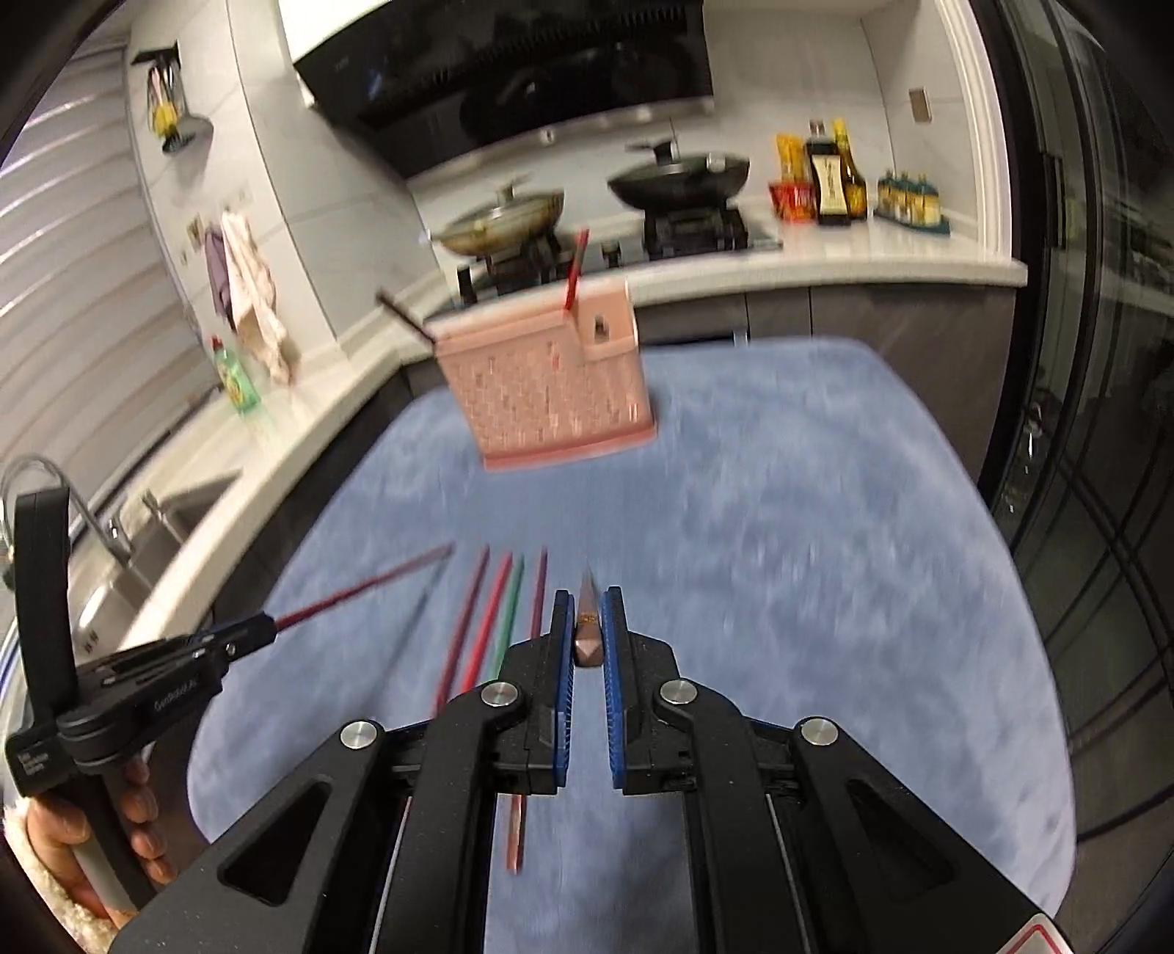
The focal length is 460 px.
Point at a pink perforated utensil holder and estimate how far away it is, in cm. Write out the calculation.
Pixel: (548, 385)
Opposite edges: (454, 394), (639, 358)
Span in the image = sqrt((639 - 454)^2 + (394 - 358)^2) = 188 px
Real span: about 17.7 cm
Distance from the camera = focal length * real span / span in the image = 460 * 17.7 / 188 = 43.3 cm
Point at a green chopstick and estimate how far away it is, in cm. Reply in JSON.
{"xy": [515, 581], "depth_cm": 34.5}
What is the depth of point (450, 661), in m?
0.298
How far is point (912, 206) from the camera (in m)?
0.708
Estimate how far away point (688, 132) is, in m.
0.925
